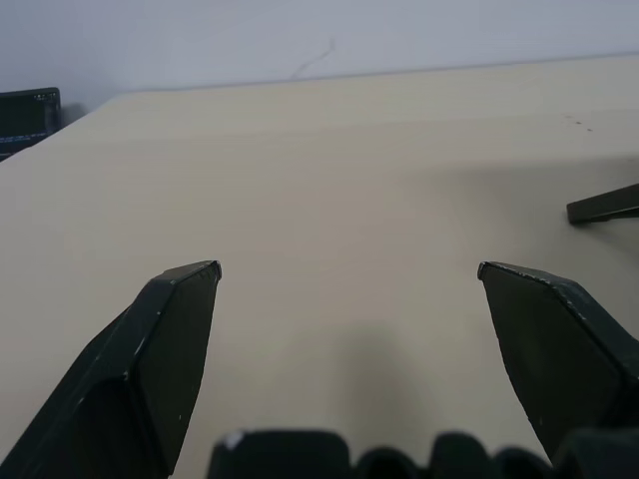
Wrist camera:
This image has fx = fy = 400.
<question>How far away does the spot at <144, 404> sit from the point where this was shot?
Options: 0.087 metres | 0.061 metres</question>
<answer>0.061 metres</answer>
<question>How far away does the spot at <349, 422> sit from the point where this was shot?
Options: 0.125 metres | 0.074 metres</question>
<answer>0.125 metres</answer>
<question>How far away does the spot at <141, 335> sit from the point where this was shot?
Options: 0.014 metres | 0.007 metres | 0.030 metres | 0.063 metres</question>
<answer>0.063 metres</answer>
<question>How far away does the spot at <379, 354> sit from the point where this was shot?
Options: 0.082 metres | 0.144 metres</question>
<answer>0.144 metres</answer>
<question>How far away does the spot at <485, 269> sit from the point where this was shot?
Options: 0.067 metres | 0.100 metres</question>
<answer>0.100 metres</answer>
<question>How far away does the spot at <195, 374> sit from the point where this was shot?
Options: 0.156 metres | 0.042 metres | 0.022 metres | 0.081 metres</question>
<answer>0.081 metres</answer>
